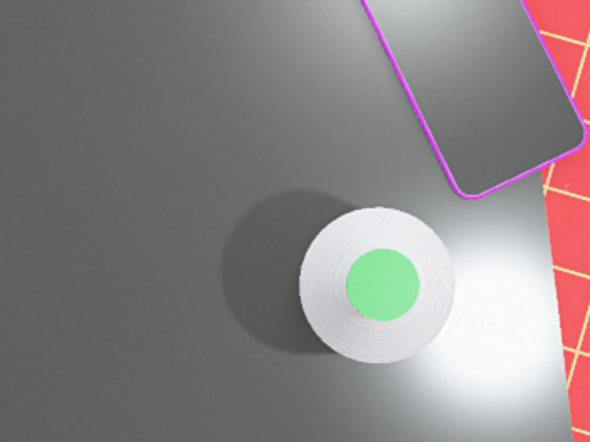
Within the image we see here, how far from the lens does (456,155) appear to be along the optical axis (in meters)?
0.927

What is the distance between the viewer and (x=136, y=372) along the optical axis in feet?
3.055

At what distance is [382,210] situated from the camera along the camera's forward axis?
79.3cm

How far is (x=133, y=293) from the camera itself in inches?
36.73

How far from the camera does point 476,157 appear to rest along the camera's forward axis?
36.48 inches

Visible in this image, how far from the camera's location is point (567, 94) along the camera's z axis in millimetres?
928

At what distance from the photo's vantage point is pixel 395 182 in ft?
3.066

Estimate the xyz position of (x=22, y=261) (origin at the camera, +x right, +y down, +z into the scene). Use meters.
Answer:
(-0.144, 0.021, 0.934)

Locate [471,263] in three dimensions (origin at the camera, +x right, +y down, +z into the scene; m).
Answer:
(0.092, 0.022, 0.933)

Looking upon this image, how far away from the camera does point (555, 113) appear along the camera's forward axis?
0.927 meters

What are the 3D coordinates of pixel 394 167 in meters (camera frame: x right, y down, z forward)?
(0.052, -0.028, 0.935)

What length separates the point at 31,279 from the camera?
0.933m
